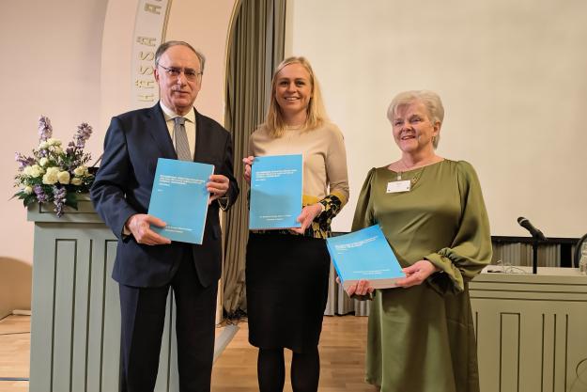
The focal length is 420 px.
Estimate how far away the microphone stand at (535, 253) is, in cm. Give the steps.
Edges: (535, 238), (534, 274)
Physical size parallel to the image plane ≈ 17.4 cm
Size in pixels = √((535 - 534)² + (274 - 238)²) = 36 px
Distance = focal length · physical size / size in pixels = 420 · 17.4 / 36 = 203.0 cm
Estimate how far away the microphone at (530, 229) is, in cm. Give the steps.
Edges: (518, 216), (543, 240)
Physical size parallel to the image plane ≈ 16.3 cm
Size in pixels = √((543 - 518)² + (240 - 216)²) = 35 px
Distance = focal length · physical size / size in pixels = 420 · 16.3 / 35 = 195.6 cm
